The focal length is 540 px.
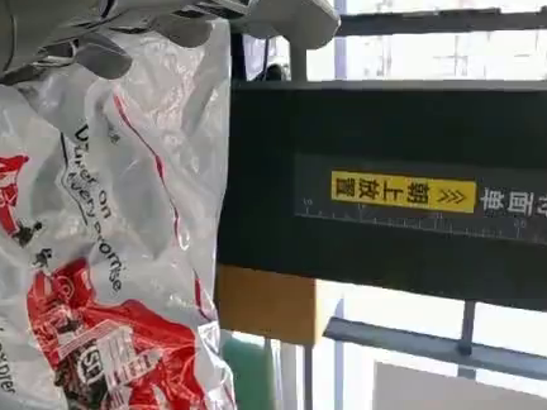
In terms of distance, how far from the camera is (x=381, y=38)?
2.381 meters

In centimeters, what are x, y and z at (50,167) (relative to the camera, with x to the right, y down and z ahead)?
(-7.2, -1.2, 16.7)

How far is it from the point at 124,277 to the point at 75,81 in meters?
0.073

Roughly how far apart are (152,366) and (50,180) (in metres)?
0.090

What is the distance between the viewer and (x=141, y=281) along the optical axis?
7.99 inches

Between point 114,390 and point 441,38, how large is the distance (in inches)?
92.65

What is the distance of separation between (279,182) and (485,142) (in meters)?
0.124

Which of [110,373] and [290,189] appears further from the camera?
[290,189]

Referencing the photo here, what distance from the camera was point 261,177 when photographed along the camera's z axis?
0.367 metres

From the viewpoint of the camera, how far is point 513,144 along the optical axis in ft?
1.019

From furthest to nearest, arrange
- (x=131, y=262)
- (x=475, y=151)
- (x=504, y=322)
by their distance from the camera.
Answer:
(x=504, y=322), (x=475, y=151), (x=131, y=262)

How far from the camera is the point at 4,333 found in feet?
0.533

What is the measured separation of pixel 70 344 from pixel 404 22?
237.1cm

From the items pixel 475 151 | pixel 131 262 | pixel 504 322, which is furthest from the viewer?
pixel 504 322

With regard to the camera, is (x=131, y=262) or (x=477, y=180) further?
(x=477, y=180)

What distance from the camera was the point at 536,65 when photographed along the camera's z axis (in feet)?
7.317

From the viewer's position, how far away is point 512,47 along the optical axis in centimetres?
223.7

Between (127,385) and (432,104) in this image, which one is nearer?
(127,385)

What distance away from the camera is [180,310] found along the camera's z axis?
0.221 metres

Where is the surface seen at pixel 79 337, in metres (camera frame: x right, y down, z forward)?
(-0.069, 0.047, 0.187)

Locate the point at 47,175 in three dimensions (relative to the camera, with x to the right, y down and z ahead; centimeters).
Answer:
(-7.2, -0.9, 16.6)

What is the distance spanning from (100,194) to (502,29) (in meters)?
2.349

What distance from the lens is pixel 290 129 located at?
13.76 inches
